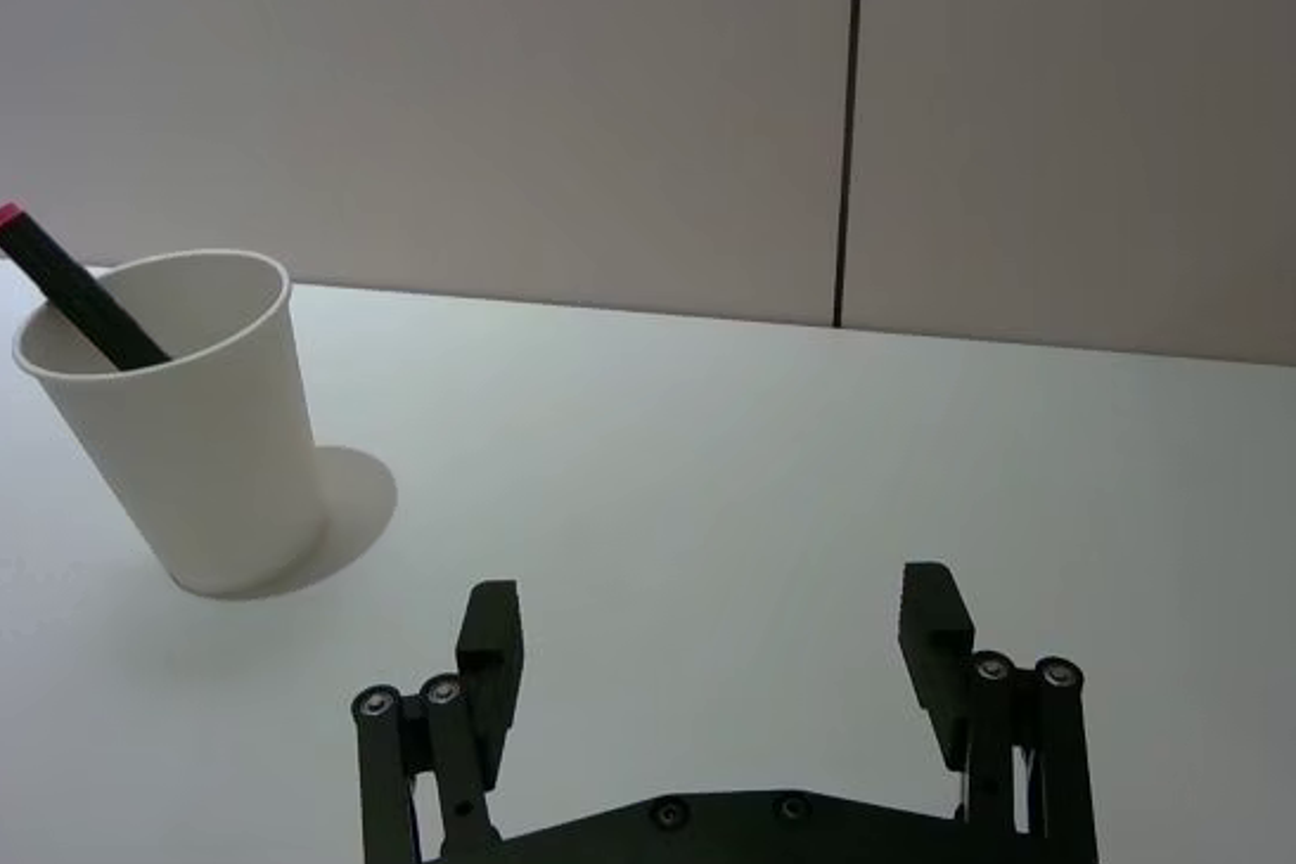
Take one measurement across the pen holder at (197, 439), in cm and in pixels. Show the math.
Actual size ~ 13.1 cm
Edge pixels: (116, 267), (315, 544)
Apparent size = sqrt((315 - 116)**2 + (544 - 267)**2) = 341 px
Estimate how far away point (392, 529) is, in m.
0.392
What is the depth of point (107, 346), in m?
0.334
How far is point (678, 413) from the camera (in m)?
0.454
